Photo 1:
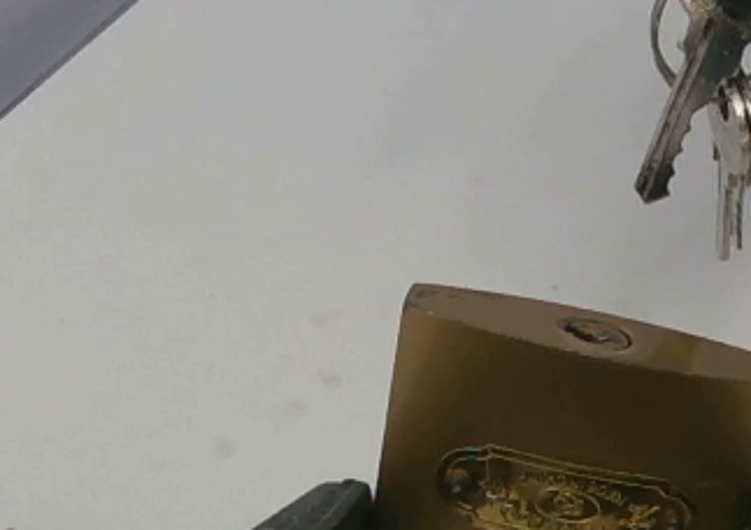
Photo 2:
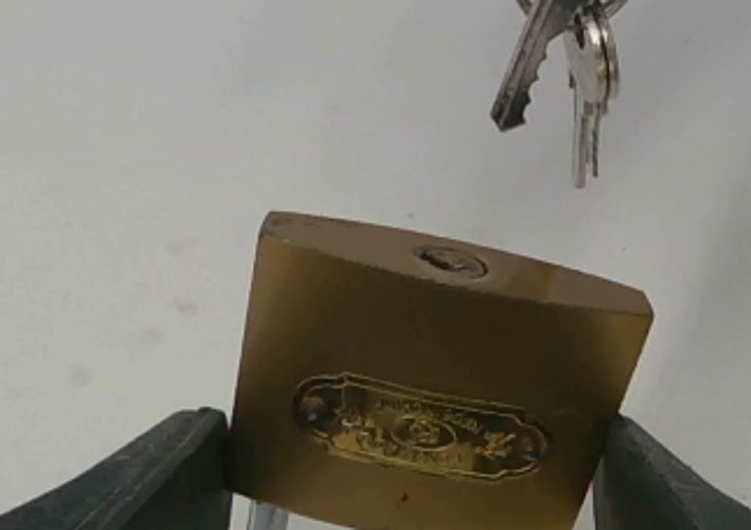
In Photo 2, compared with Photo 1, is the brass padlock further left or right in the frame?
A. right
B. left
B
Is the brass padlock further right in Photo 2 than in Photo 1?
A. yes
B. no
B
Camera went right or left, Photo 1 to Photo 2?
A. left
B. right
B
